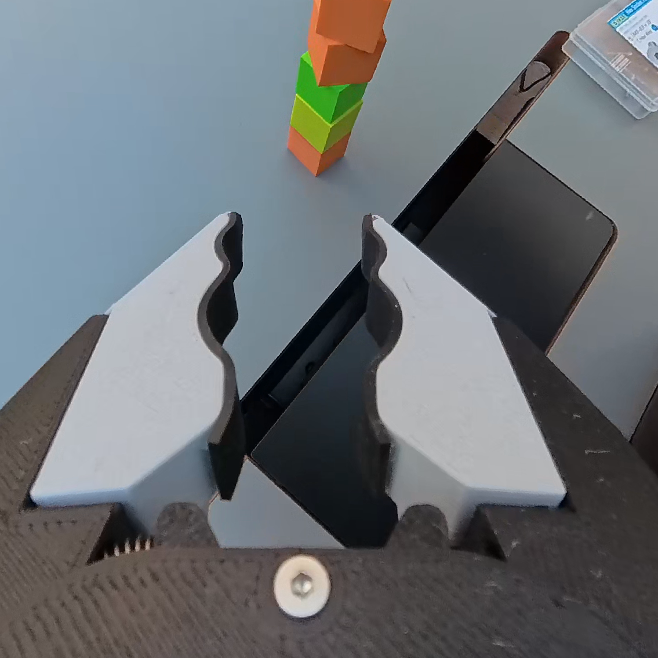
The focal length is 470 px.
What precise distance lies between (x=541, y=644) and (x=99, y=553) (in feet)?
0.162

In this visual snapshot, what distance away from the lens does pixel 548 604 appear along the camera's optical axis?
54 millimetres

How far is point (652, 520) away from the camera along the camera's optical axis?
0.218 feet

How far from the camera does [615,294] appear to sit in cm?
29.7

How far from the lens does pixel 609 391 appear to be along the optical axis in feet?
0.931

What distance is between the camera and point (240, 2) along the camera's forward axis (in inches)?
11.19

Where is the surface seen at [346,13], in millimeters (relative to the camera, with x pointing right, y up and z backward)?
(6, 119, -160)

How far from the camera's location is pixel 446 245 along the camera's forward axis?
0.280 m

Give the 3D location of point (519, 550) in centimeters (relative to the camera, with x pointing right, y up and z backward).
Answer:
(2.3, -2.6, -6.3)

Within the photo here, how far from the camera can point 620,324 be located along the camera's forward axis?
0.294m

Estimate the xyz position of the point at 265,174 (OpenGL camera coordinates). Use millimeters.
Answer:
(-39, 95, -266)

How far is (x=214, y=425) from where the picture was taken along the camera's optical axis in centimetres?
7.4

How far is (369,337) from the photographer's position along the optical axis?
261 mm
